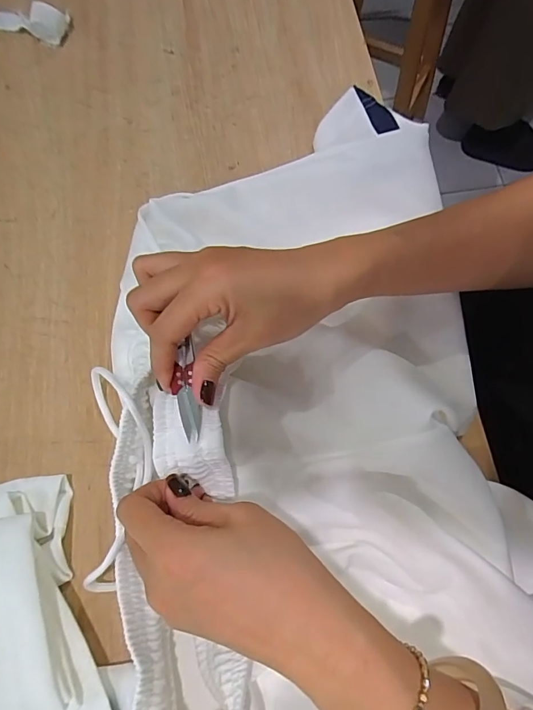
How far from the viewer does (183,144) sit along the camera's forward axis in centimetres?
42.1

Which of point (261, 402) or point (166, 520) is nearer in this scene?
point (166, 520)

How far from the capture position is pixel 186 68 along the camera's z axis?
451mm

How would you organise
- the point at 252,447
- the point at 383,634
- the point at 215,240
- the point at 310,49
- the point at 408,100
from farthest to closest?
the point at 408,100
the point at 310,49
the point at 215,240
the point at 252,447
the point at 383,634

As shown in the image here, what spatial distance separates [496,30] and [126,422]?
127.6cm

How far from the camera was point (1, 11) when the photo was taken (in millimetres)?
466

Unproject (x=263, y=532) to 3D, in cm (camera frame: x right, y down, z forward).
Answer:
(-0.1, 9.0, 21.2)

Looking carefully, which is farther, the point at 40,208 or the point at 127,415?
the point at 40,208

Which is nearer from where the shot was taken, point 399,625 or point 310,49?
point 399,625

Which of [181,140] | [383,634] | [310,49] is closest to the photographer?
[383,634]

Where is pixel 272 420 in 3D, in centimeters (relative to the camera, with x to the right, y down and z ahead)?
(0.5, 5.1, 32.0)

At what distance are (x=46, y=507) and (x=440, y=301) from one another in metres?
0.329

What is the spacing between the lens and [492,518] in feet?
0.910

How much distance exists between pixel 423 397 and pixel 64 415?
0.268 m

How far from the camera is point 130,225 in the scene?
0.395 metres

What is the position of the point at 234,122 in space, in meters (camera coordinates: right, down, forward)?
(-0.031, -0.226, 0.433)

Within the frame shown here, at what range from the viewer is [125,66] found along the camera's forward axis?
1.485ft

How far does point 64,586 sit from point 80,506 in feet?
0.175

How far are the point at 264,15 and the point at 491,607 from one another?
1.908ft

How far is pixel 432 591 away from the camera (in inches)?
11.19

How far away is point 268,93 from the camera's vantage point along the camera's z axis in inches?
17.69

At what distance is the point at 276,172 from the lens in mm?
388

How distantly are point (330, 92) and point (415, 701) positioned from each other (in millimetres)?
495
